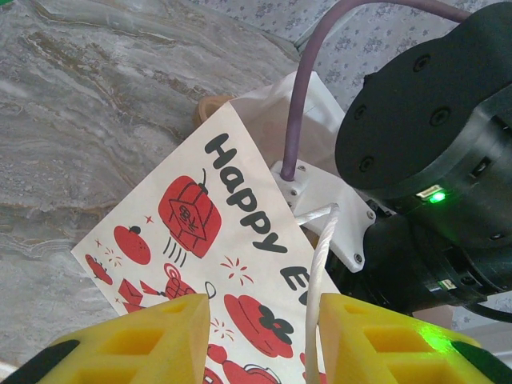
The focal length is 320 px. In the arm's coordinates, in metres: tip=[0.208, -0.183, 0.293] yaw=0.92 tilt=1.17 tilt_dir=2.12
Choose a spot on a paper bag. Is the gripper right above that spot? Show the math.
Paper bag: at (206, 226)
Spot straight below the gripper: (58, 366)
Error right in the image ≈ 0.022 m
Error up in the image ≈ 0.067 m
Image right, in the arm's axes = (cos(yaw), sin(yaw)) = (cos(0.92), sin(0.92)) = (0.606, 0.796)
Image up, in the arm's axes = (-sin(yaw), cos(yaw)) = (-0.796, 0.606)
Move = error right × image right + error up × image up = 0.022 × (0.606, 0.796) + 0.067 × (-0.796, 0.606) = (-0.040, 0.058) m
Goal = tip + move = (0.208, -0.183) + (-0.040, 0.058) = (0.168, -0.125) m
Distance to move = √((-0.040)² + 0.058²) = 0.070 m
Lined up (within 0.02 m)? 0.070 ≥ 0.02, so no
